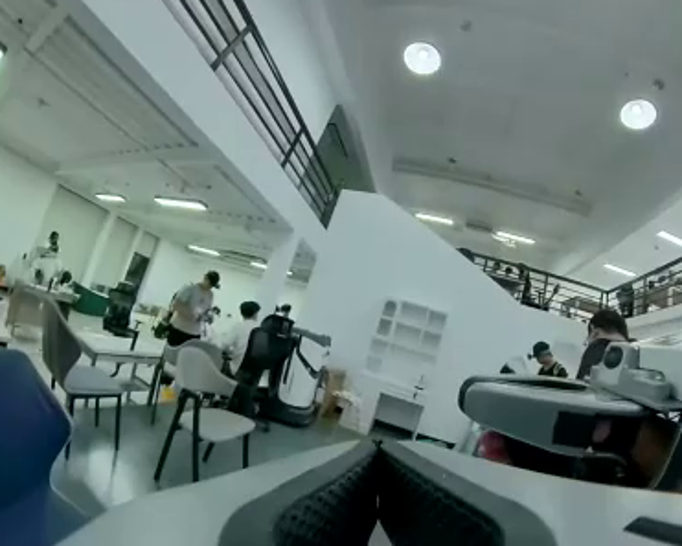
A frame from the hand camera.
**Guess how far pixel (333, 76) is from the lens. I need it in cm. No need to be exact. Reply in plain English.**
The range from the camera to pixel (333, 76) is 470 cm.

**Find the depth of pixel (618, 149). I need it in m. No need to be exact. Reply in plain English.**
Seen from the camera, pixel (618, 149) lies at a depth of 3.90 m.

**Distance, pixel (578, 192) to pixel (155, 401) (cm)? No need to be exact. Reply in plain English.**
The distance from pixel (578, 192) to pixel (155, 401) is 896 cm.

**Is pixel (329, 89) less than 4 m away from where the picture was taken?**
No

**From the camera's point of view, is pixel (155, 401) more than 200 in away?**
No

